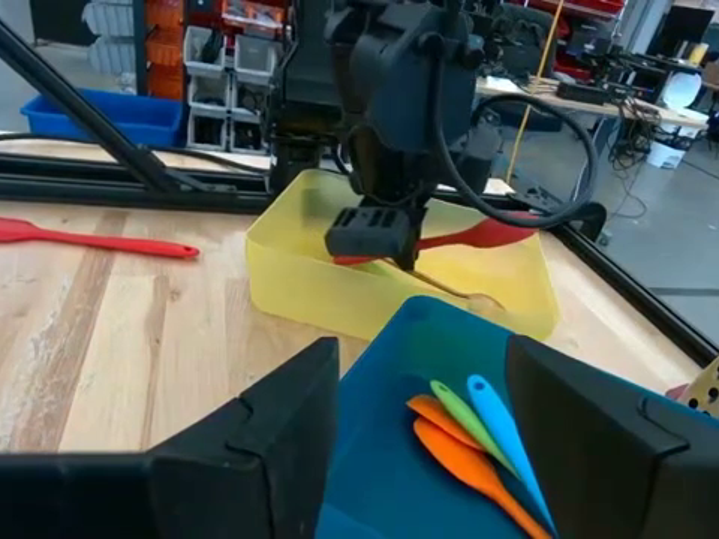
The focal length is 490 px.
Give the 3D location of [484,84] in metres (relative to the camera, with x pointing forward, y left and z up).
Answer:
(2.140, -0.558, 0.824)

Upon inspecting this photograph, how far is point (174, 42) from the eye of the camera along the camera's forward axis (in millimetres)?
2238

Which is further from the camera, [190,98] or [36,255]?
[190,98]

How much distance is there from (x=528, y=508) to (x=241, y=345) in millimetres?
229

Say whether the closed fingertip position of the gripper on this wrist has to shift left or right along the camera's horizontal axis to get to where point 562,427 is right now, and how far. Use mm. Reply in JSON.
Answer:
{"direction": "right", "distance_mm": 20}

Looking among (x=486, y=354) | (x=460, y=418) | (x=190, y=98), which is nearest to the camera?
(x=460, y=418)

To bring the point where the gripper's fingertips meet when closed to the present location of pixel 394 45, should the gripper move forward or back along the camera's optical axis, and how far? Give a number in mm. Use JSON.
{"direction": "forward", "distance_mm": 150}

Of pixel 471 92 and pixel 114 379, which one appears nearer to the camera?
pixel 471 92

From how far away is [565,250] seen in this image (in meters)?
0.640

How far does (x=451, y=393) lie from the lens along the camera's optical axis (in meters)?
0.332

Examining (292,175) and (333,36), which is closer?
(333,36)

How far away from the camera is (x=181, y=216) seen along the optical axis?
0.525 m

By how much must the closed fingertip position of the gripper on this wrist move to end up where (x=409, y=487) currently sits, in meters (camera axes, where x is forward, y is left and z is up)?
(0.186, -0.017, -0.115)

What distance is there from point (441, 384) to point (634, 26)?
533.3cm

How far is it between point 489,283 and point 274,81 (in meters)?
0.307

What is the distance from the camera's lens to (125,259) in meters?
0.442

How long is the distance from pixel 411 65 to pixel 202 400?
0.247 metres

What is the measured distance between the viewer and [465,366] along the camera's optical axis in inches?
14.13

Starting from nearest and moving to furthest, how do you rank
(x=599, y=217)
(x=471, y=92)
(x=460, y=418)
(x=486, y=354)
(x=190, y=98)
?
1. (x=471, y=92)
2. (x=460, y=418)
3. (x=486, y=354)
4. (x=599, y=217)
5. (x=190, y=98)

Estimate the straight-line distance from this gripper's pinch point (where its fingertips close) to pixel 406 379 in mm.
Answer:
265

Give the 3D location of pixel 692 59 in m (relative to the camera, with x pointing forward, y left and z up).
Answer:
(4.187, -2.964, 1.872)

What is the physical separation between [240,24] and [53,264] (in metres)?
1.797

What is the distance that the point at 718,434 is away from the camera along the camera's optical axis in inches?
2.39

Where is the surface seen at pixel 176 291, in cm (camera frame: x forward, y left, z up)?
(41.8, 15.7, -1.9)

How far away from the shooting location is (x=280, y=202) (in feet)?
1.492

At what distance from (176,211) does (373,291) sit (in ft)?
0.897

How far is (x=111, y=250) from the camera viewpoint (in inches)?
17.66
